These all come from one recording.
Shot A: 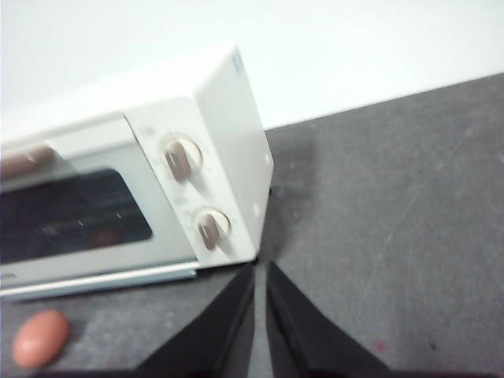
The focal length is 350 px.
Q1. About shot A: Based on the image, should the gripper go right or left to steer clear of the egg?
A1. Right

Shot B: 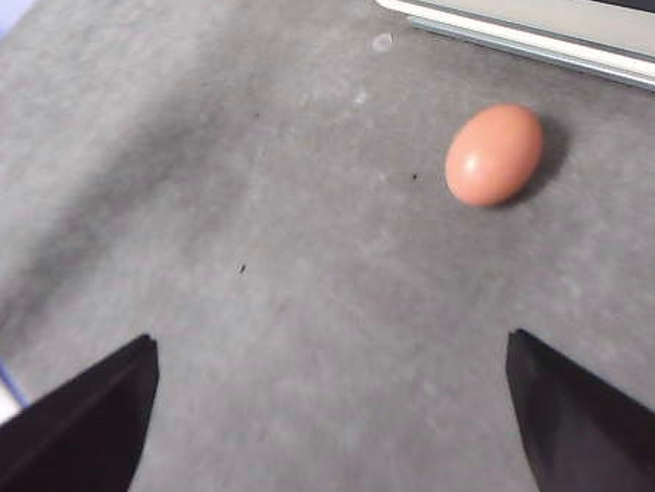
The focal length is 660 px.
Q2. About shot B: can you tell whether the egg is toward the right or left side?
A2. Right

